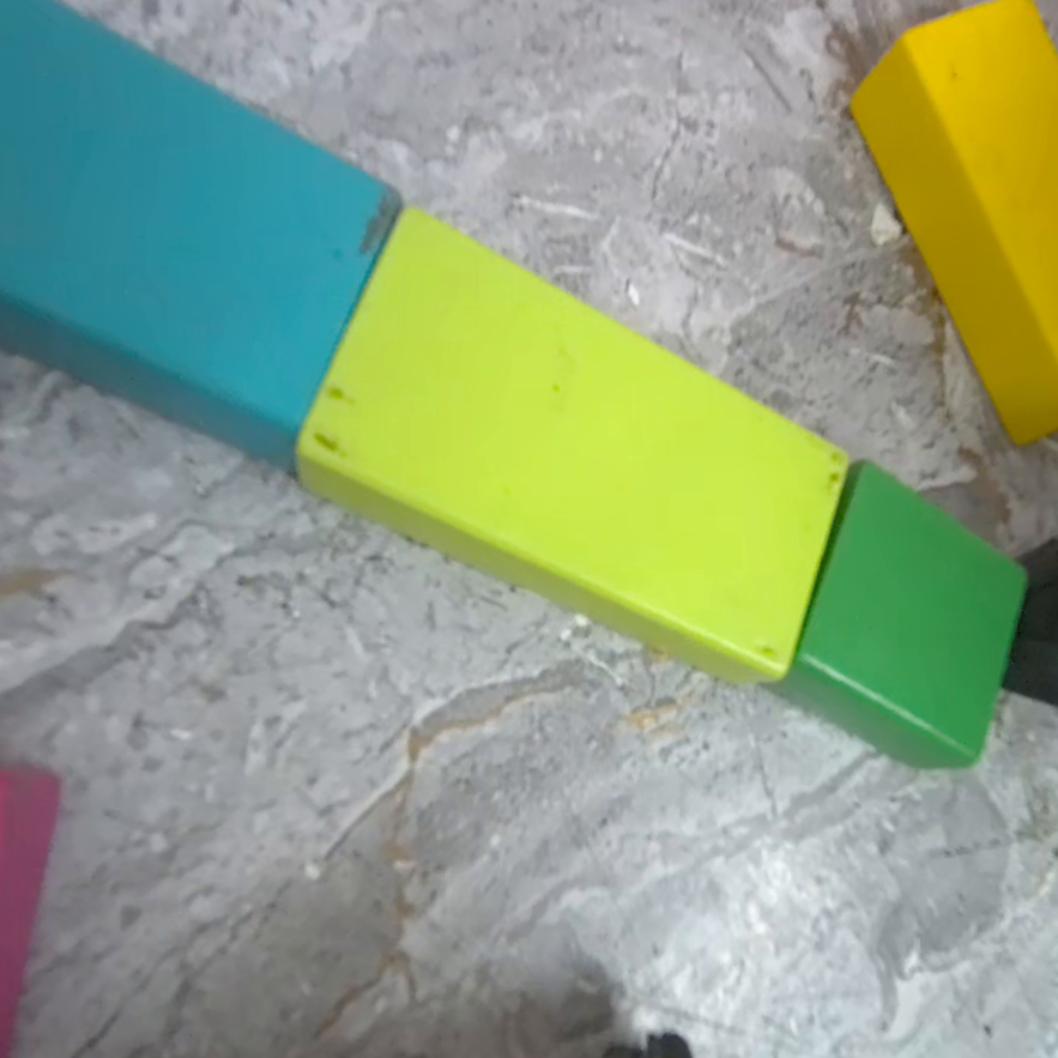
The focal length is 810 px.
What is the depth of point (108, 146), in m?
0.076
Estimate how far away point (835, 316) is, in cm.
12.3
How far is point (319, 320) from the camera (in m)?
0.081
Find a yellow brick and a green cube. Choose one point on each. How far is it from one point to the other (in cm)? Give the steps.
Yellow brick: pixel (966, 108), depth ≈ 11.7 cm
Green cube: pixel (901, 657), depth ≈ 10.1 cm
Offset in the image plane ≈ 7.6 cm
Depth offset = 11.7 - 10.1 = 1.6 cm
Total distance = sqrt(offset in the image plane^2 + depth offset^2) = sqrt(7.6^2 + 1.6^2) = 7.8 cm
